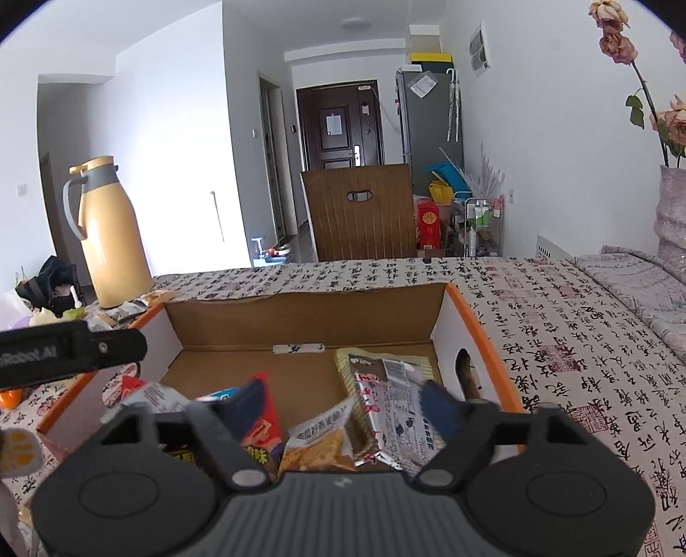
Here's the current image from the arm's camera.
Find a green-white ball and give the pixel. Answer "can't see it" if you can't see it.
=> can't see it
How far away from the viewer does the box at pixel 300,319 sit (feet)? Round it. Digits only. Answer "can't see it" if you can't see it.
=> 1
